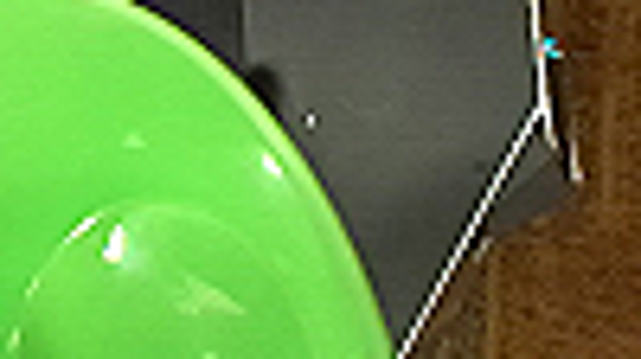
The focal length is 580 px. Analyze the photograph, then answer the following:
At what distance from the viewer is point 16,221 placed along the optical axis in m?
0.170

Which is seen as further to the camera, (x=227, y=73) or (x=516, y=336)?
(x=516, y=336)

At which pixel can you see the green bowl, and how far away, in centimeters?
(48, 259), 17.7 centimeters

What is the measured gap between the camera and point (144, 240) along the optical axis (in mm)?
169

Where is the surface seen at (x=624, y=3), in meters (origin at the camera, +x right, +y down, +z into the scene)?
(0.320, -0.188, 0.648)

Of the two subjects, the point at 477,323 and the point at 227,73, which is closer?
the point at 227,73

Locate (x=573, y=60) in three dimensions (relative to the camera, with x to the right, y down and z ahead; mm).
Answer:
(280, -133, 676)

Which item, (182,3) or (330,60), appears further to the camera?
(182,3)

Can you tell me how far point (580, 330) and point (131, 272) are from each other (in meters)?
0.660

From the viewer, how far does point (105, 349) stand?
16.8cm

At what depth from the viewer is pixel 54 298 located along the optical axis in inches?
6.90

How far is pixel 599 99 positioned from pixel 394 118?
1.091ft

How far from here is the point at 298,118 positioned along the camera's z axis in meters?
0.479

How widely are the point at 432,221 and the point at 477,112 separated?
85 mm

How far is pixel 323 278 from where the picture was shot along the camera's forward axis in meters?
0.124

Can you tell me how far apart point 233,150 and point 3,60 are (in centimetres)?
6.9

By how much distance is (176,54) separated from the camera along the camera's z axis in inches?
5.17

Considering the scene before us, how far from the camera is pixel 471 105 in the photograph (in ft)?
1.410
